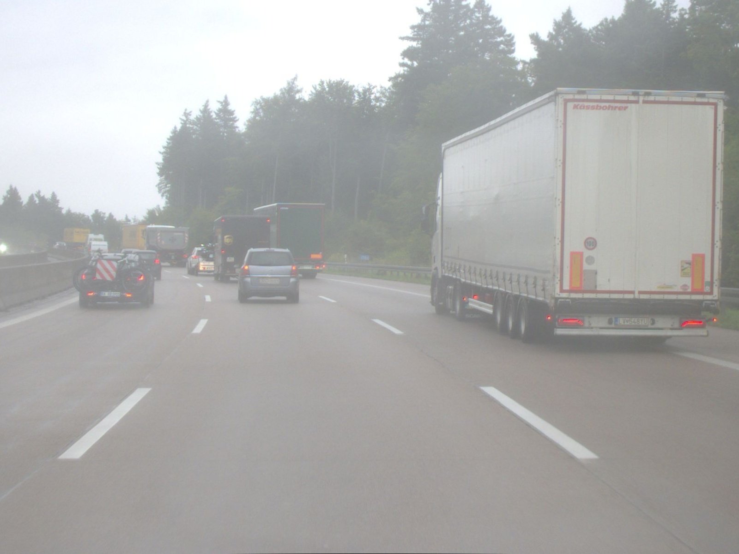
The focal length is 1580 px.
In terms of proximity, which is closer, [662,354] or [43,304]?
[662,354]

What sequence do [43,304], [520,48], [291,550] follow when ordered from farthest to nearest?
[43,304]
[520,48]
[291,550]

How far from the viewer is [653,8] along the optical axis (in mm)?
22839

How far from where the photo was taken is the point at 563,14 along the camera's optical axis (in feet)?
74.4

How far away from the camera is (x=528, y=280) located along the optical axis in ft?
89.2

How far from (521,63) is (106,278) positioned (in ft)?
59.7

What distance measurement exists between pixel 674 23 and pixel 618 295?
13.0 feet

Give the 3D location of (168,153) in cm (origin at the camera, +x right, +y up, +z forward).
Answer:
(-492, 302, 3877)

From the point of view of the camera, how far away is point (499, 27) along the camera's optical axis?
22.8m

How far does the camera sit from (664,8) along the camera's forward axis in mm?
22719

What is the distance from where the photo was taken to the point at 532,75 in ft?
74.9

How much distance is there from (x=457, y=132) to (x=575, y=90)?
179cm

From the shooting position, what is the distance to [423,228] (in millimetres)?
23110

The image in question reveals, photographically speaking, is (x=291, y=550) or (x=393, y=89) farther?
(x=393, y=89)

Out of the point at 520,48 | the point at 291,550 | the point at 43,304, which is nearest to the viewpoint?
the point at 291,550

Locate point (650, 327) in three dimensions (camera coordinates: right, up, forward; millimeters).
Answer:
(4112, -734, 23223)

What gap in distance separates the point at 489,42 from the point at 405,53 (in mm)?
1224

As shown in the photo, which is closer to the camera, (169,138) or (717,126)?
(717,126)

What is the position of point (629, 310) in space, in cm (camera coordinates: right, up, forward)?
(377, -49, 2297)

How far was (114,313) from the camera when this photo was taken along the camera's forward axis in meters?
38.7

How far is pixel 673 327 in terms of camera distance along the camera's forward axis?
2319 cm

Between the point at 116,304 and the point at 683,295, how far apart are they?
1917 cm

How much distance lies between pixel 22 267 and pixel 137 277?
9.12 feet
